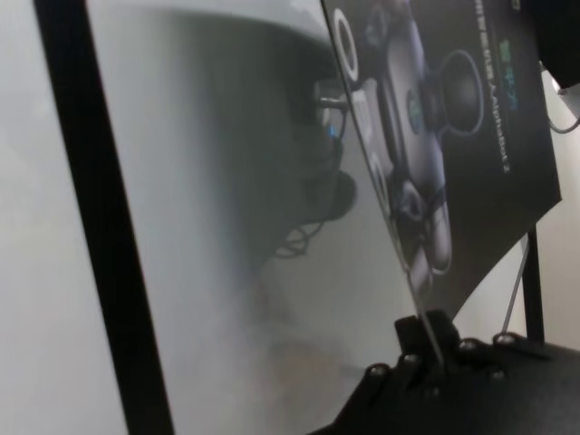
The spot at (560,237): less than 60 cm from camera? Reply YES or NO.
NO

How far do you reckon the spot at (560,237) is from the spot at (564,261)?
6.3 cm

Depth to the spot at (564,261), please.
146.1 cm

